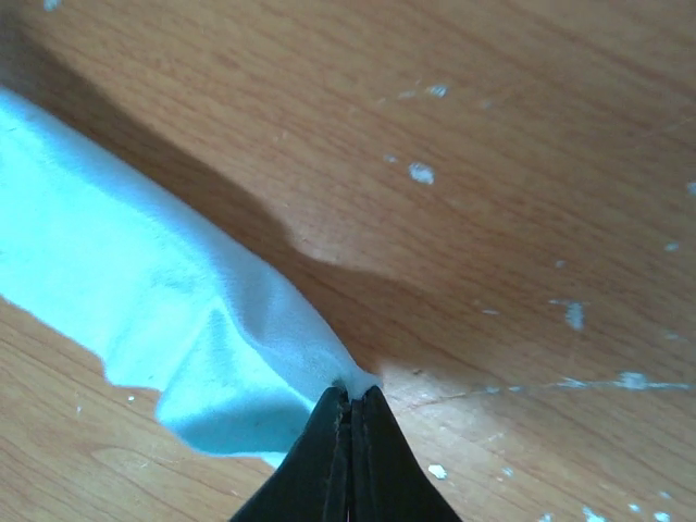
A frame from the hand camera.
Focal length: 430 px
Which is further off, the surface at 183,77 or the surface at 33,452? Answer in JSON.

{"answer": "surface at 33,452"}

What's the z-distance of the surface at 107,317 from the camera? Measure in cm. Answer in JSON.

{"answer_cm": 11.6}

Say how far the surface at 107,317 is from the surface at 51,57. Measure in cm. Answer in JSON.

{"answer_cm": 7.1}

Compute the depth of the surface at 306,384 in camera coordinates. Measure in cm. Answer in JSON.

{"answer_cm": 9.8}

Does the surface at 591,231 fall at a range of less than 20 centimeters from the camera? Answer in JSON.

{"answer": true}

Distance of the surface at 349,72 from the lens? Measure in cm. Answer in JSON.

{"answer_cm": 9.7}

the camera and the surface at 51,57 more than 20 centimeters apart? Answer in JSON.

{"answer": false}

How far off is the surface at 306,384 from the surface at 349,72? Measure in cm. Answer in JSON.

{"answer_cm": 7.2}

